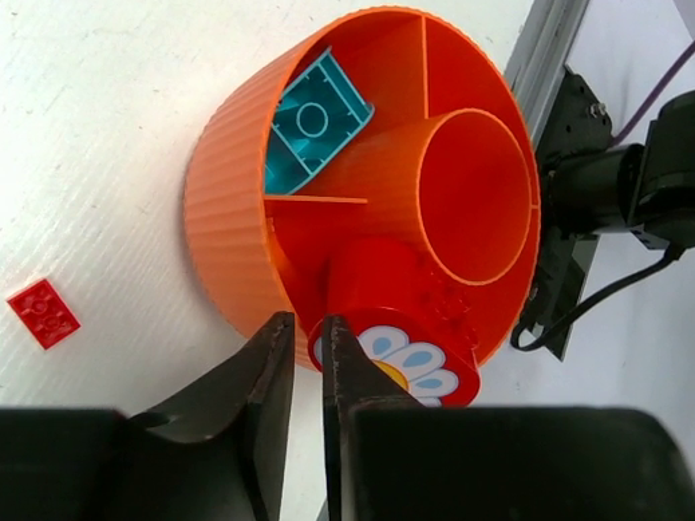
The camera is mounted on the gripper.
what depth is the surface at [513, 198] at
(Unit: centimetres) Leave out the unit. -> 21.0
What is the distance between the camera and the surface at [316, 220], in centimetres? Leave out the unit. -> 19.8
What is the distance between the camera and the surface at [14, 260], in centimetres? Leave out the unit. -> 20.2
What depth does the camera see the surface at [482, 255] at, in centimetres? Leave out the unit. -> 21.1
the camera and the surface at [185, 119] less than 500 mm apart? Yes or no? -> Yes.
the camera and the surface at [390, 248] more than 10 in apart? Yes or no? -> No.
